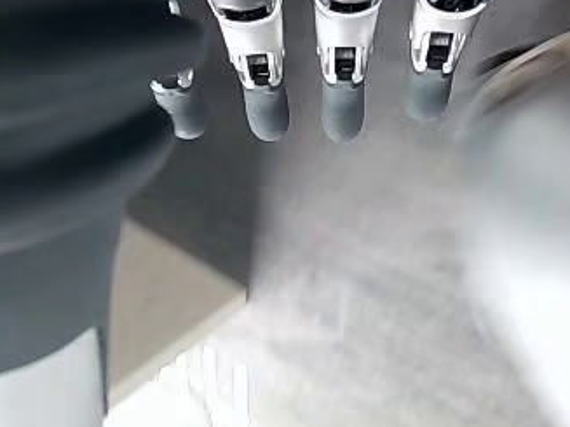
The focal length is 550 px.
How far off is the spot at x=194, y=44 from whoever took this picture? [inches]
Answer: 2.9
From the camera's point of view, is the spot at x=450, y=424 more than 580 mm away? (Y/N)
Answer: Y.
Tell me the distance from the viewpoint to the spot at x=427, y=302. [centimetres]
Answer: 70.9
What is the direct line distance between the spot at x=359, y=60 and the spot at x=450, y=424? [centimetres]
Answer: 71.3
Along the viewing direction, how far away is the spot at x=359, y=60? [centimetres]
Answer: 17.8
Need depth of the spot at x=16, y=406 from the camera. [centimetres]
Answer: 7.1
